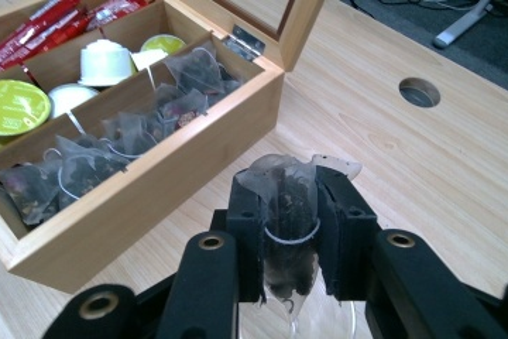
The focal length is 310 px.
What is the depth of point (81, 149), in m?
0.200
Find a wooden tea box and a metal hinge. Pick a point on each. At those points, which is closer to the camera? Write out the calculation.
Wooden tea box: pixel (55, 254), depth: about 18.3 cm
Metal hinge: pixel (243, 44), depth: about 27.1 cm
Comparison: 18.3 < 27.1
Answer: wooden tea box
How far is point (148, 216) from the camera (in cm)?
23.9
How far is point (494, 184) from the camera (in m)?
0.302
